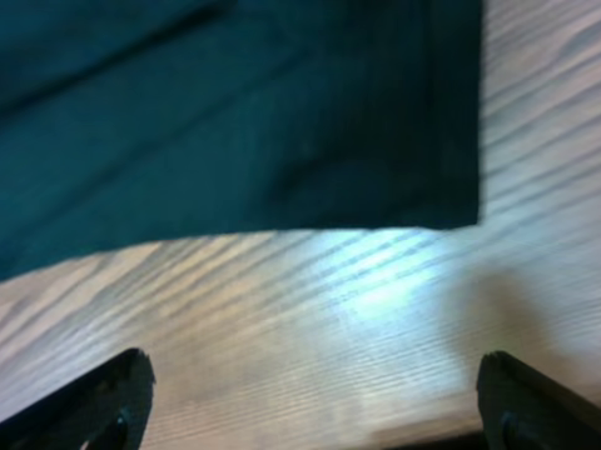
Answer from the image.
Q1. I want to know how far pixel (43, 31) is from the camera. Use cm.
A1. 16.2cm

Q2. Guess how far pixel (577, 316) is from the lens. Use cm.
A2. 19.5cm

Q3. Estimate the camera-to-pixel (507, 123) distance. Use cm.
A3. 15.4cm

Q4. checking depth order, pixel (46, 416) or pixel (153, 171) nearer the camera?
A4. pixel (46, 416)

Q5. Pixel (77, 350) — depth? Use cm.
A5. 26.6cm

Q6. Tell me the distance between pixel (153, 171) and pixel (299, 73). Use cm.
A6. 8.1cm

